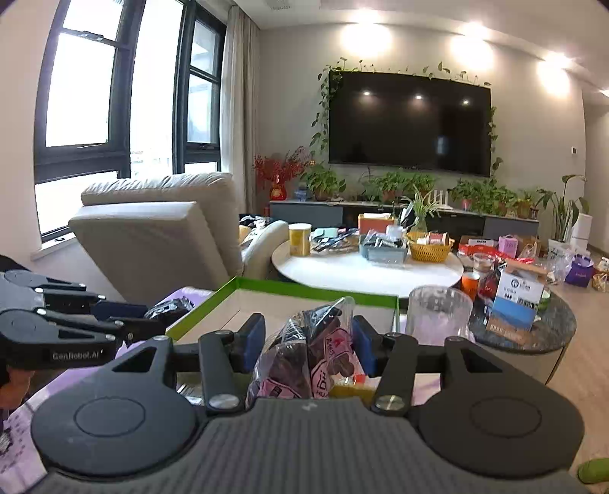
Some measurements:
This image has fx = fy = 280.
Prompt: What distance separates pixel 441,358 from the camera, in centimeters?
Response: From the look of it, pixel 441,358 is 8.2 cm from the camera.

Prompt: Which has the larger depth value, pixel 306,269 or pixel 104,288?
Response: Depth comparison of pixel 306,269 and pixel 104,288: the farther is pixel 104,288.

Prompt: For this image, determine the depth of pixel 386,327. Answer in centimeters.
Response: The distance from the camera to pixel 386,327 comes out to 41.7 cm.

